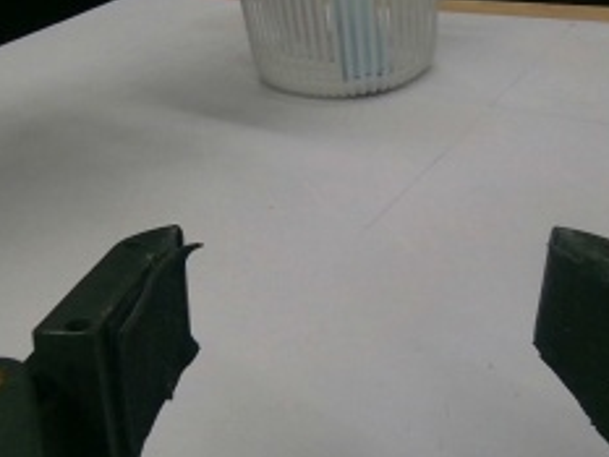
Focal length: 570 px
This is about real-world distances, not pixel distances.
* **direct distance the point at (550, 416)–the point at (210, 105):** 29.1 centimetres
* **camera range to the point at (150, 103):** 40.2 centimetres
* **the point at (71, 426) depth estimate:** 7.0 centimetres
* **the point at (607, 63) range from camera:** 34.4 centimetres
